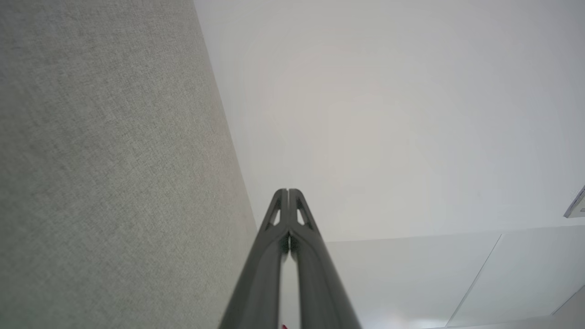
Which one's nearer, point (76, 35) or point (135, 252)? Point (76, 35).
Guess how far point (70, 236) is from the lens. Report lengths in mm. Approximately 128 mm.
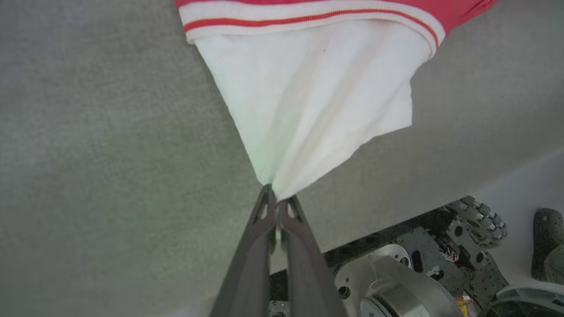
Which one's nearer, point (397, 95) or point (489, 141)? Point (397, 95).
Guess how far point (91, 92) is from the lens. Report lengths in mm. Approximately 138 mm.
